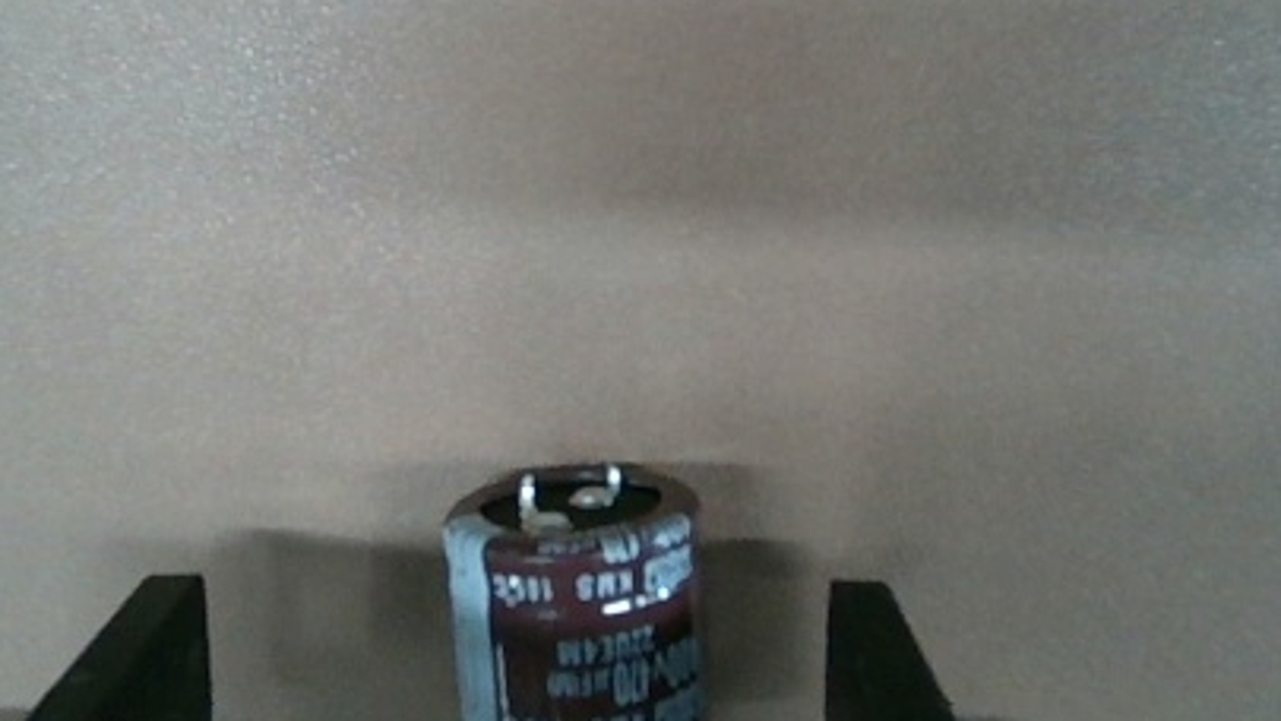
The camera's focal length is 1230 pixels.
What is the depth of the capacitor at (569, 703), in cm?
13.6
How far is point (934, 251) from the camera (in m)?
0.153
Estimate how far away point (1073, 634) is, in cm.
15.6
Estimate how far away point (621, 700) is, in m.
0.132
